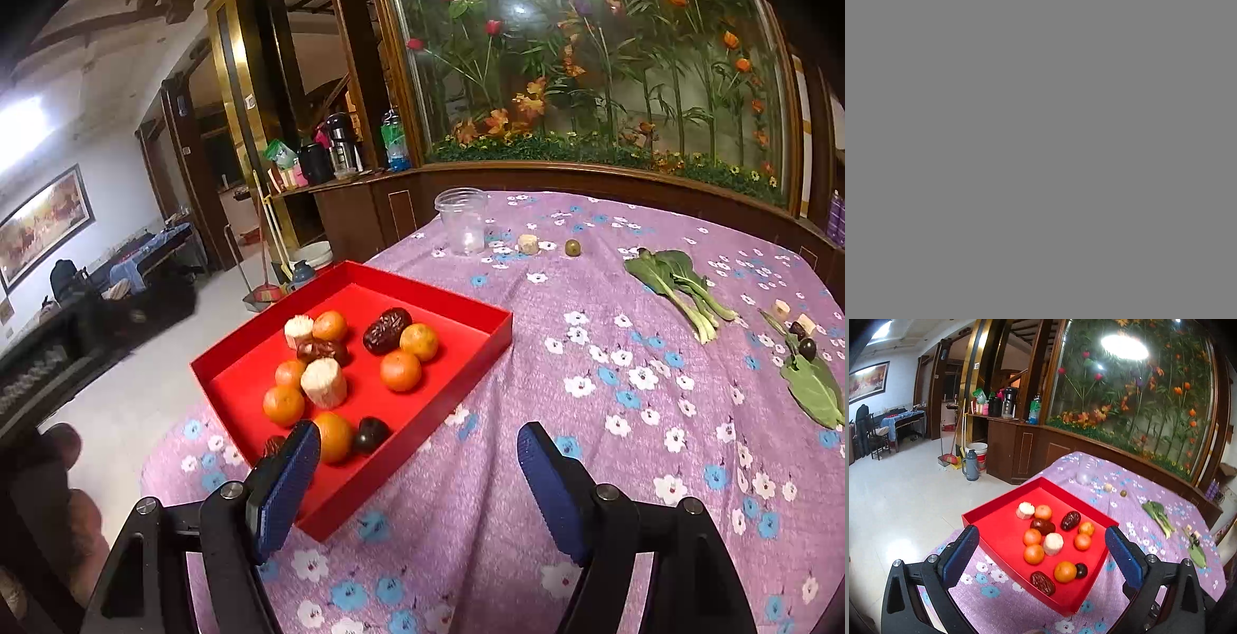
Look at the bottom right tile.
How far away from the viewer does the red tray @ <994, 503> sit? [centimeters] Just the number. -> 28.4
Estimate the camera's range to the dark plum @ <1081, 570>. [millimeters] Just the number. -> 202
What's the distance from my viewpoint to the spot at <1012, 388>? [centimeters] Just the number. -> 155.7
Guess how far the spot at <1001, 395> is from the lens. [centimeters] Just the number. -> 162.9
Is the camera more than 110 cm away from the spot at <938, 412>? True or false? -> True.
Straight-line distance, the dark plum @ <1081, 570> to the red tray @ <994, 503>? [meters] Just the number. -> 0.202
